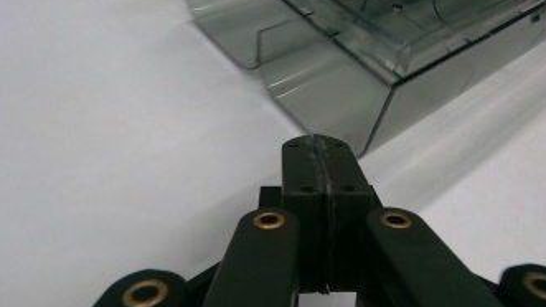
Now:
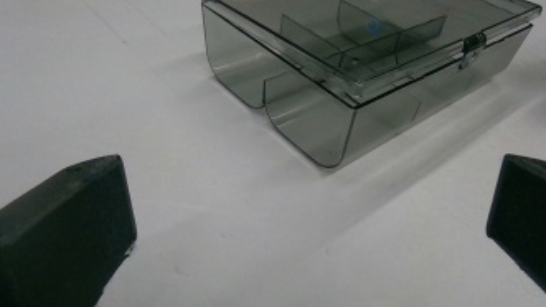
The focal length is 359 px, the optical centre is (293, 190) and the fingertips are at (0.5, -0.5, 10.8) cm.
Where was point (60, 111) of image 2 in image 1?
out of view
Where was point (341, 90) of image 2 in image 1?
[360, 46]
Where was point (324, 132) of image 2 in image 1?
[337, 108]
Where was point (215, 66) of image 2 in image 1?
[194, 6]
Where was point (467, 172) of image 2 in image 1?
[524, 166]
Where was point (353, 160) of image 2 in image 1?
[377, 148]
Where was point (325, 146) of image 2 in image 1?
[339, 127]
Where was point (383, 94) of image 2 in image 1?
[433, 64]
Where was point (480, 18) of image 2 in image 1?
out of view
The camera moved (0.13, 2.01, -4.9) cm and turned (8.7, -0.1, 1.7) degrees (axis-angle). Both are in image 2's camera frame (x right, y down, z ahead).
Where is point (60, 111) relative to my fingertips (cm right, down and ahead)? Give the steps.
Match in image 1: out of view, so can't triangulate
Estimated depth ≈ 19.9 cm
Right of the camera ≈ -13.1 cm
Down from the camera ≈ -4.4 cm
Offset = (right, down, depth) - fingertips = (-13.1, -4.4, 19.9) - (0.5, -0.5, 10.8) = (-13.6, -3.9, 9.1) cm
Between the fingers? no
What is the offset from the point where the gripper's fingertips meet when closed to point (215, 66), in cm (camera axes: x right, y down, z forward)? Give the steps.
Match in image 1: (194, 6)
Lens distortion: small
Without the rotation = (194, 6) rotated by (-8.7, 0.1, -1.7) degrees = (196, 73)
Disparity in x = 196 - 215 = -19 px
Pixels from centre = 196 - 293 = -97 px
Depth = (focal length · move right - pixels from centre · move ahead) / disparity = (359 · 0.13 - (-97) · (-4.9)) / (-19) = (46.67 - 475.3) / (-19) = -428.63 / (-19) = 22.6 cm
Right of the camera = (x - centre x) · depth / focal length = (215 - 293) · 22.6 / 359 = -4.9 cm
Down from the camera = (y - centre y) · depth / focal length = (66 - 190) · 22.6 / 359 = -7.8 cm
Offset = (right, down, depth) - fingertips = (-4.9, -7.8, 22.6) - (0.5, -0.5, 10.8) = (-5.4, -7.3, 11.8) cm
Between the fingers? no
